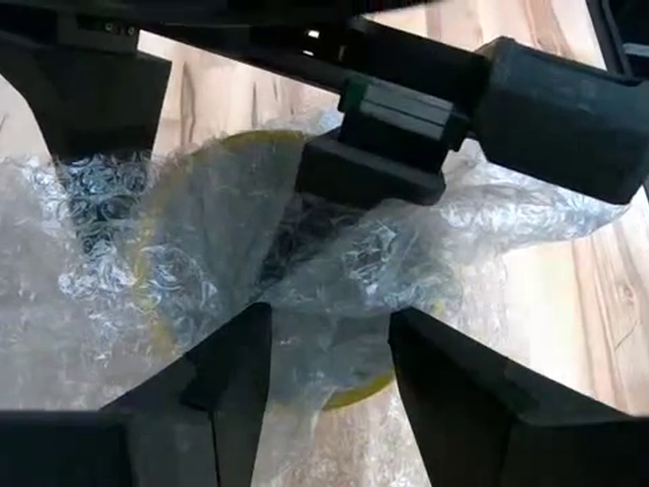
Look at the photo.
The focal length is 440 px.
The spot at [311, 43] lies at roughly one hundred four millimetres from the camera.
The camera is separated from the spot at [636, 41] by four hundred ninety-three millimetres.
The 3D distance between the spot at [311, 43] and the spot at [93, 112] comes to seventy-one millimetres.
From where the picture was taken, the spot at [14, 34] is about one hundred one millimetres away.
